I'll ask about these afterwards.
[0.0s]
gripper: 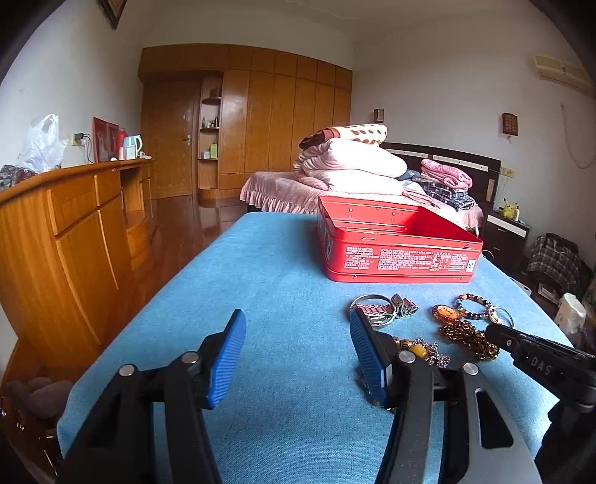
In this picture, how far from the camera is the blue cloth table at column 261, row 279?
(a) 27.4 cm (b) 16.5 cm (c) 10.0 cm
a
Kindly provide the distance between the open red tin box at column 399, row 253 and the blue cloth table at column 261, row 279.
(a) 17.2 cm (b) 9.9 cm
a
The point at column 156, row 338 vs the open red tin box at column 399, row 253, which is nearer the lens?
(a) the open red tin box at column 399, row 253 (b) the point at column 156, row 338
b
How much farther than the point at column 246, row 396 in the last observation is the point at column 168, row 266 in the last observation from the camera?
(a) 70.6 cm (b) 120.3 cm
b
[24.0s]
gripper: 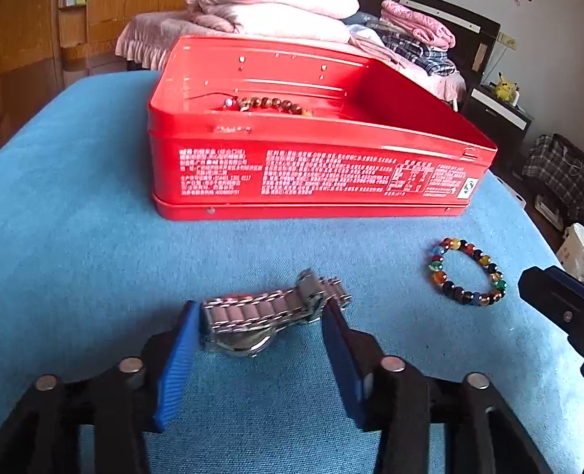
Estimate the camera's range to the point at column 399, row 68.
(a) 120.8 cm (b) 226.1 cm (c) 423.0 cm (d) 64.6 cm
a
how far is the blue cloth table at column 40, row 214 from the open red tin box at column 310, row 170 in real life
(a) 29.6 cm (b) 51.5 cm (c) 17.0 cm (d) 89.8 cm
c
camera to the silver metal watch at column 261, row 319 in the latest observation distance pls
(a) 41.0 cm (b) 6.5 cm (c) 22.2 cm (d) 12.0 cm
d
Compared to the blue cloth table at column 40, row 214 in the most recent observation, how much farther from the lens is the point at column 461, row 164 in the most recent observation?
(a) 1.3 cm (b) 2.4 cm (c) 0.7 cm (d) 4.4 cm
d
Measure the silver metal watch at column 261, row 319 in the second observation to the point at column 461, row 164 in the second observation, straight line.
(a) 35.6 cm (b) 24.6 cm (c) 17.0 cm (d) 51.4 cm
c
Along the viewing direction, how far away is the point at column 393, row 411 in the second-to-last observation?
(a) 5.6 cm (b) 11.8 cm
b
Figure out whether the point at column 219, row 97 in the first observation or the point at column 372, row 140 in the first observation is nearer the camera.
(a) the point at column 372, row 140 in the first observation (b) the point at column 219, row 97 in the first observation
a
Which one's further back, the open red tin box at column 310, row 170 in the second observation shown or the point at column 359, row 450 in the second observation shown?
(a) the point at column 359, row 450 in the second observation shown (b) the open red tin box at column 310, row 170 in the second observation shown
b
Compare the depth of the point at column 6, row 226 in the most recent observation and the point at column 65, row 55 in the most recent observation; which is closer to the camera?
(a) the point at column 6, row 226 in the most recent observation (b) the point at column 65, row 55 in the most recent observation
a
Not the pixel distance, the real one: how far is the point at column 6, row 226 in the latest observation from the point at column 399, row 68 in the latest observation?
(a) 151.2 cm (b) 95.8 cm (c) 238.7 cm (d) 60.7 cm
a
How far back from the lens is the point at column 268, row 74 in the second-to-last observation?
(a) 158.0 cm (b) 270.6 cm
b
